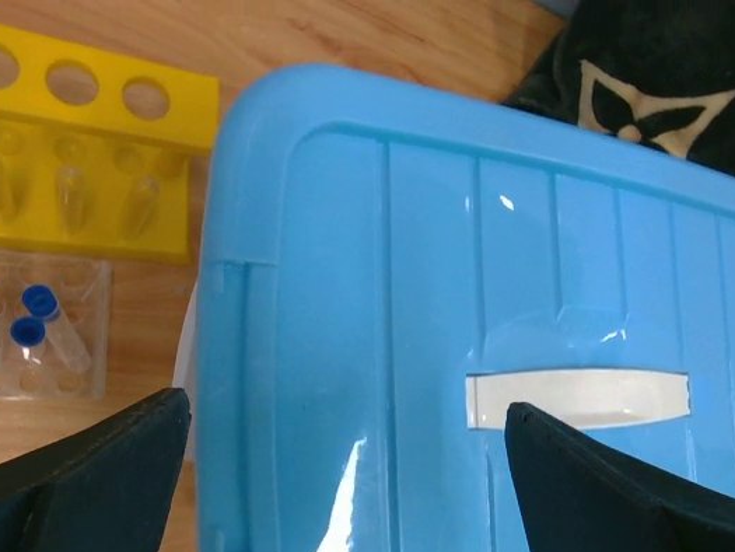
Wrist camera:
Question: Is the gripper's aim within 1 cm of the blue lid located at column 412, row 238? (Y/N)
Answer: N

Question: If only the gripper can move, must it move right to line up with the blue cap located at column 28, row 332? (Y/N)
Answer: N

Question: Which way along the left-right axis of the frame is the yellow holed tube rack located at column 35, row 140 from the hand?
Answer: Left

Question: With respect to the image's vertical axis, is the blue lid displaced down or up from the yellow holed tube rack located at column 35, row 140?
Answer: Down

